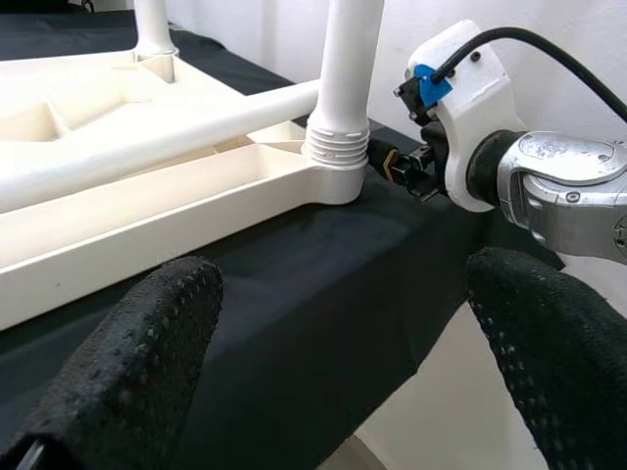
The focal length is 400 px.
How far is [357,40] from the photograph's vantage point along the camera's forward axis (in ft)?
0.971

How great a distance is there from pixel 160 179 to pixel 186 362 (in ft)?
0.812

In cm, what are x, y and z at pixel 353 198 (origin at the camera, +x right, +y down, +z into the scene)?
(3.4, -3.3, 36.0)

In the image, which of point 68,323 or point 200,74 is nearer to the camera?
point 68,323

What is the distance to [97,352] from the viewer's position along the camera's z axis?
0.061 m

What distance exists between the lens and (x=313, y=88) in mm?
348

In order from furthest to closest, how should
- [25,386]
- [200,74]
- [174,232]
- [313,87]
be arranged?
[200,74]
[313,87]
[174,232]
[25,386]

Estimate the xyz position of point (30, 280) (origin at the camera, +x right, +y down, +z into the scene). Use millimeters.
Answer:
(-156, 25, 224)

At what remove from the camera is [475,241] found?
38.6cm

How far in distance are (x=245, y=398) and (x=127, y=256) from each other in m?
0.114

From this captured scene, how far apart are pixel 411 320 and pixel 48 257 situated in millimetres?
265

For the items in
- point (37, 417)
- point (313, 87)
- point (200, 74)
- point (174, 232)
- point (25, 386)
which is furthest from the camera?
point (200, 74)

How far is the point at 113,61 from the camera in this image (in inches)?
19.00

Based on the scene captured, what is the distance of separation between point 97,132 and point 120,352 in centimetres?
41.7

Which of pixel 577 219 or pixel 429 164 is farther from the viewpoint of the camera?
pixel 429 164

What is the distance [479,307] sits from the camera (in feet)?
0.315

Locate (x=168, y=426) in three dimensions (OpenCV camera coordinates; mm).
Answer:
(-25, 33, 70)

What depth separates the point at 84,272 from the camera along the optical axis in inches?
9.47

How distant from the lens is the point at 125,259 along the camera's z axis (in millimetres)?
255

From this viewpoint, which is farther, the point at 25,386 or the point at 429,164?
the point at 429,164

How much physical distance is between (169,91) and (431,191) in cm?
34.0

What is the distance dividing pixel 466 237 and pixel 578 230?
15.6cm

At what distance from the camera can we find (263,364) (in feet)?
0.810
